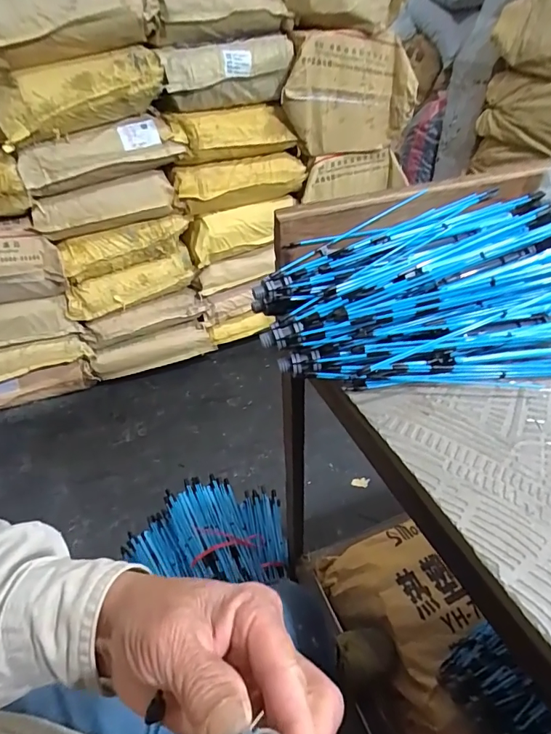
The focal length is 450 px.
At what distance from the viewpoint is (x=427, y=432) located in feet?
1.21

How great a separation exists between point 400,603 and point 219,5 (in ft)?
4.84

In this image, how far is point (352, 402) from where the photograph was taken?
40.1 centimetres

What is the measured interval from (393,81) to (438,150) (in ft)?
3.94

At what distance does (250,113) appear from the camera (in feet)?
4.33

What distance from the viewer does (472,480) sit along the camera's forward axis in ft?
1.09

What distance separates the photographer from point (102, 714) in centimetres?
36.1

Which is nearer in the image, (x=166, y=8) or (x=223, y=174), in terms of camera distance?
(x=166, y=8)

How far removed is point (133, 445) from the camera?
131.7 cm

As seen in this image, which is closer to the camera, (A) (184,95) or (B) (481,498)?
(B) (481,498)

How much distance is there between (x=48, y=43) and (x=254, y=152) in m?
0.58

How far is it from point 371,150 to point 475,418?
1.36 metres

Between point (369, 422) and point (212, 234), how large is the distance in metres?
1.15

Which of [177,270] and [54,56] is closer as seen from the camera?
[54,56]

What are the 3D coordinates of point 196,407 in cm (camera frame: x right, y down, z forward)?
(-25.3, 13.0, 143.2)

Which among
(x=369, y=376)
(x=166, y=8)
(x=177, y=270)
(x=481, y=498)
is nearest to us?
(x=481, y=498)

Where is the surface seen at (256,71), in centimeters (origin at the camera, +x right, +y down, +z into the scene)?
(-5.3, -84.8, 128.0)

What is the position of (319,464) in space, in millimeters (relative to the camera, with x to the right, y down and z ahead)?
(126, 279, 1273)

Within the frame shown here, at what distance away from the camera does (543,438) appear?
36.1cm

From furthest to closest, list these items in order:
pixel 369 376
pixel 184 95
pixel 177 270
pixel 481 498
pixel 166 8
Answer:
1. pixel 177 270
2. pixel 184 95
3. pixel 166 8
4. pixel 369 376
5. pixel 481 498

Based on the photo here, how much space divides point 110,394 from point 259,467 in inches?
23.49

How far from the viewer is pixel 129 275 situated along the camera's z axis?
137.4 centimetres

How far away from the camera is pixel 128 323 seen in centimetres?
144.4
